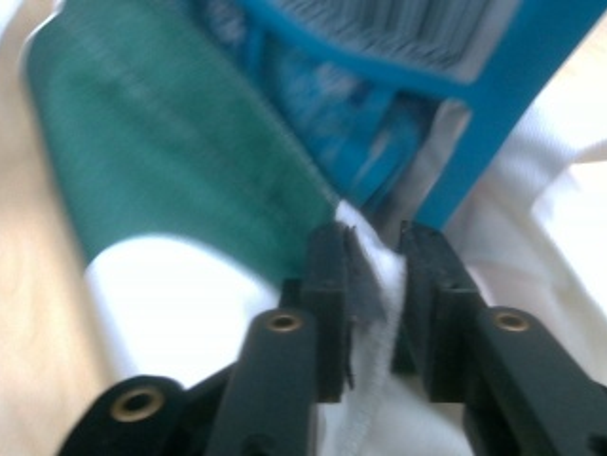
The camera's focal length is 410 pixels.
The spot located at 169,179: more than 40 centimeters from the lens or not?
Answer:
Nope.
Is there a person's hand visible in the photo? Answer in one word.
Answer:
No
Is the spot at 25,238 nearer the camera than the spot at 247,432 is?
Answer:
Nope.
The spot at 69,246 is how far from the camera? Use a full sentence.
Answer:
In this image, the depth of the spot at 69,246 is roughly 22.6 centimeters.
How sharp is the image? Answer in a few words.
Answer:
Blurry, with soft edges
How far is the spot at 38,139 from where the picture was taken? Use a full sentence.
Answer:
The photo places the spot at 38,139 at a depth of 25.6 centimeters.
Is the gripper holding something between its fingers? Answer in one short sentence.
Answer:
Yes, it is pinching a piece of whitish material.
